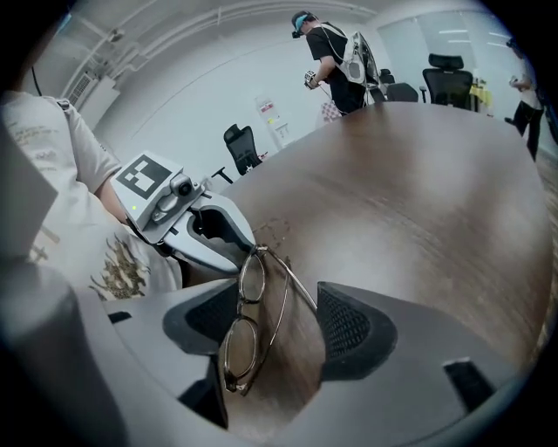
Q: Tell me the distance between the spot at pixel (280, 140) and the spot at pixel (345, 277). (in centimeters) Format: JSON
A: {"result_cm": 224.5}
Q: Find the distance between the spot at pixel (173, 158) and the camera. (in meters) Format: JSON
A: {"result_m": 1.664}
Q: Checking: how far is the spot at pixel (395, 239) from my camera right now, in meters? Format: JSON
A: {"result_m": 0.119}
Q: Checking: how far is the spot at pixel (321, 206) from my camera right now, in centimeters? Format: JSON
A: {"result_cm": 21.2}
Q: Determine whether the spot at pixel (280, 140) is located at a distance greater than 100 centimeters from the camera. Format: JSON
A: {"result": true}
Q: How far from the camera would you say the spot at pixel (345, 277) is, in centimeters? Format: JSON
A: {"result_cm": 12.5}
